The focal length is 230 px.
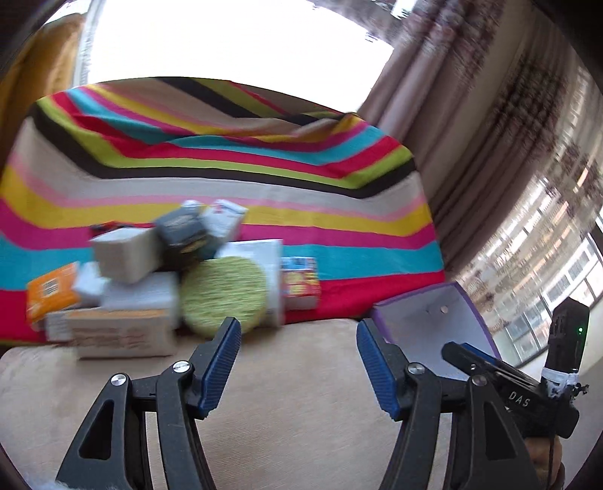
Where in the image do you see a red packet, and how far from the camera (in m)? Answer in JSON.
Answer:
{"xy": [300, 281], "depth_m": 0.241}

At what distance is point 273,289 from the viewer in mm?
209

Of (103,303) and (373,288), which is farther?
(373,288)

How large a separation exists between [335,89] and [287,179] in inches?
16.44

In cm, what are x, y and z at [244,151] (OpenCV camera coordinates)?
(-12.3, -25.8, 49.5)

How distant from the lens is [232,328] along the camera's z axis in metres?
0.103

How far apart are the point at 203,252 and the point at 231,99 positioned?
1.728 feet

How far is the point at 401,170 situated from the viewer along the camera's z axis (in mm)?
505

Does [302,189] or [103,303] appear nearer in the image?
[103,303]

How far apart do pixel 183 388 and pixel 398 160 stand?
612 millimetres

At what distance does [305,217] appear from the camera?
37.8 cm

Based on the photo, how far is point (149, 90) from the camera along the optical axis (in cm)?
36.3

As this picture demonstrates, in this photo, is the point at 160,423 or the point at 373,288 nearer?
the point at 160,423

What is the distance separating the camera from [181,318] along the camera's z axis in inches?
6.19

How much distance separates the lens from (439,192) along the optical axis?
3.014 feet

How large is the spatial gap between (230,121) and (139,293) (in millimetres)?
541

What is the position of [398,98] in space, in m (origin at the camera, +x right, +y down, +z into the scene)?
(0.287, -0.460, 0.494)

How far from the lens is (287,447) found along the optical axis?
0.098 m

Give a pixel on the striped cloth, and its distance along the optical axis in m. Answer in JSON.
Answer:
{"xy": [226, 158], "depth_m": 0.440}
